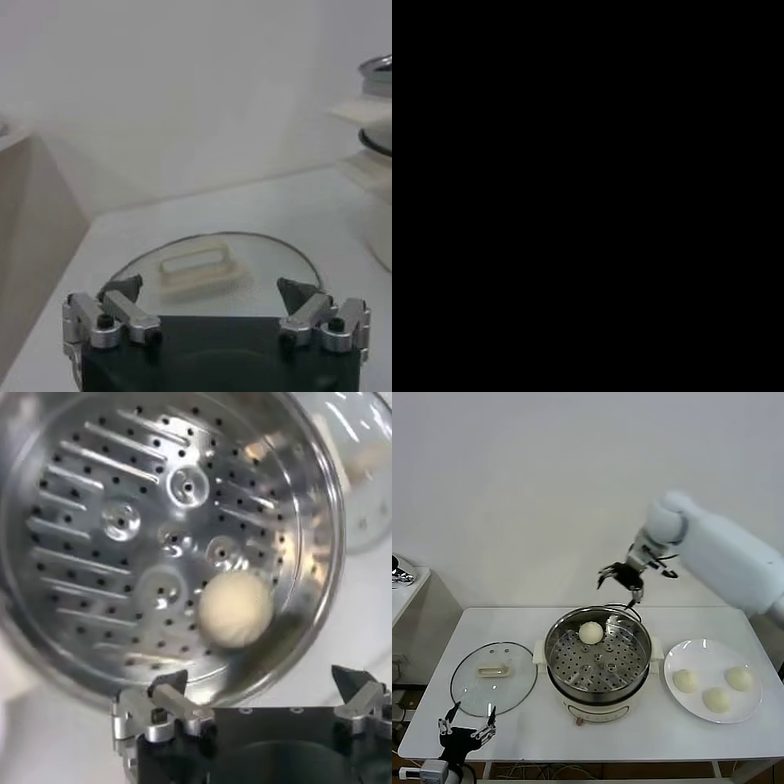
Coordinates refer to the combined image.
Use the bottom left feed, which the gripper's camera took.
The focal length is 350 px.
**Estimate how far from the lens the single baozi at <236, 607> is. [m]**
Approx. 0.328 metres

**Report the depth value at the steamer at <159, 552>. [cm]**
Approx. 33.2 centimetres

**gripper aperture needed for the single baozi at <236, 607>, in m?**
Approx. 0.071 metres

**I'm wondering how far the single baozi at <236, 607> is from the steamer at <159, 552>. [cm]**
Approx. 9.0 centimetres

